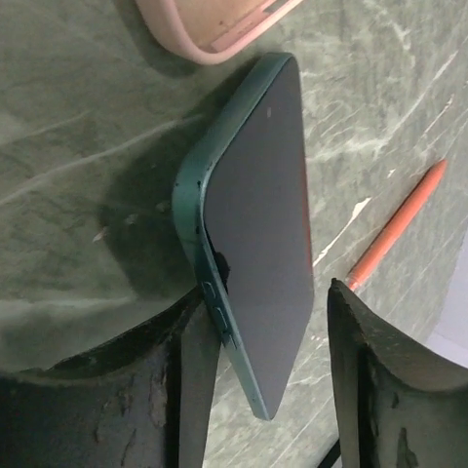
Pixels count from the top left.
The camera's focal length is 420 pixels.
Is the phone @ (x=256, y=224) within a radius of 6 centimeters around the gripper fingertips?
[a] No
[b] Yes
b
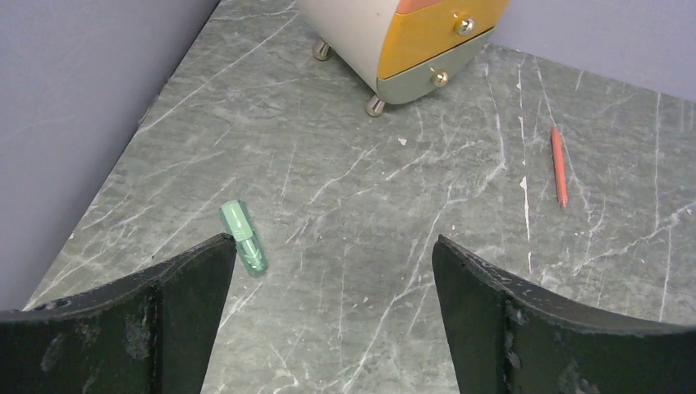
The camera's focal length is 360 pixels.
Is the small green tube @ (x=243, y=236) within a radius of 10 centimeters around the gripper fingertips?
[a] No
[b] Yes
a
